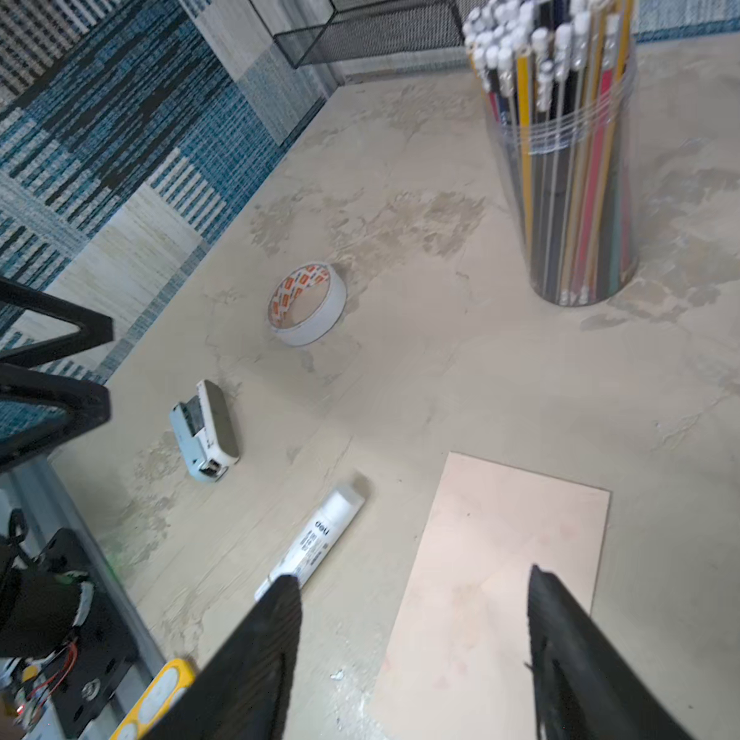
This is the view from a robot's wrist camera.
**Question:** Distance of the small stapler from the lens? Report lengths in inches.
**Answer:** 16.0

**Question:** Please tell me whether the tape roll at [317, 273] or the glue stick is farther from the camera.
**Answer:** tape roll

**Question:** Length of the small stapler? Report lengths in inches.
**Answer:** 3.5

